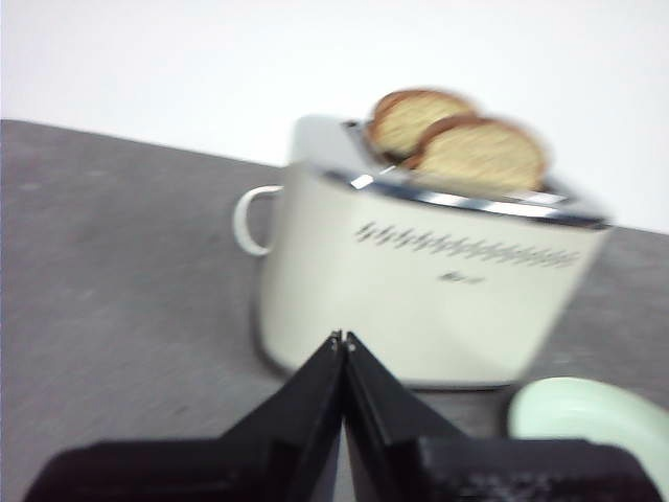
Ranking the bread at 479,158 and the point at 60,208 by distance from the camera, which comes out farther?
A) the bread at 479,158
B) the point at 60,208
B
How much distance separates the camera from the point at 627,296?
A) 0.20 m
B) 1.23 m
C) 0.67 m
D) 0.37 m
C
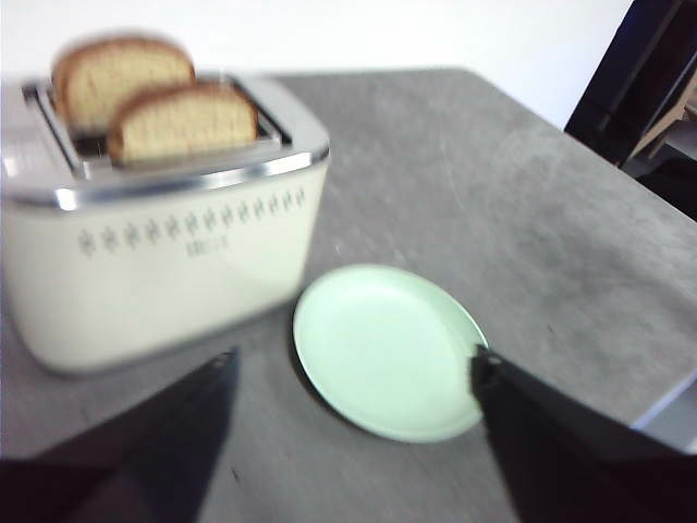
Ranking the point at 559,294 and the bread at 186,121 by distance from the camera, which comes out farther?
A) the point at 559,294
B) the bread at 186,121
A
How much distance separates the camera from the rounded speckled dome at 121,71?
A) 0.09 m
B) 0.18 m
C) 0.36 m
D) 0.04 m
C
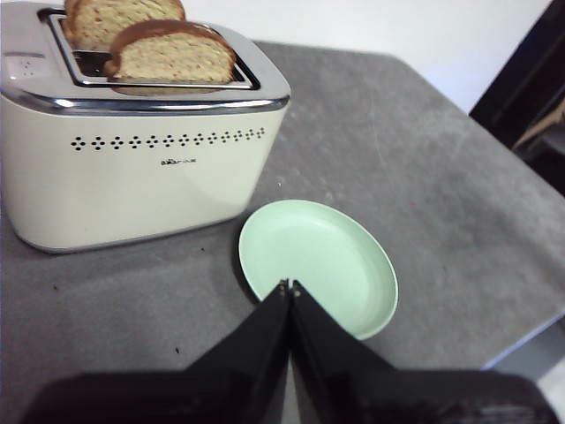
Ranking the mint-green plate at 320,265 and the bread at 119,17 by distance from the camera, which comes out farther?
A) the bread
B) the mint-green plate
B
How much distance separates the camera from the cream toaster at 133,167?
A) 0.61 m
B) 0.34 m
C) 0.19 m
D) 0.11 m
B
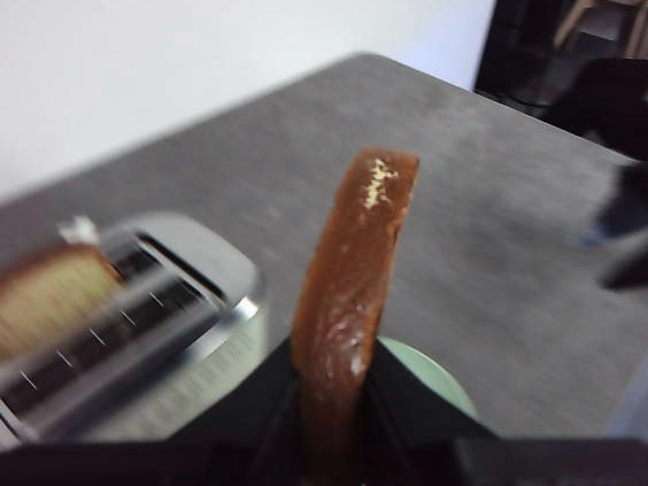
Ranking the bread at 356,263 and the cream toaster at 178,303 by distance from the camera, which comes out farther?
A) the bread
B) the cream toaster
B
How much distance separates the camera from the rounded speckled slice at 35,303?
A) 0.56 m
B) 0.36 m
B
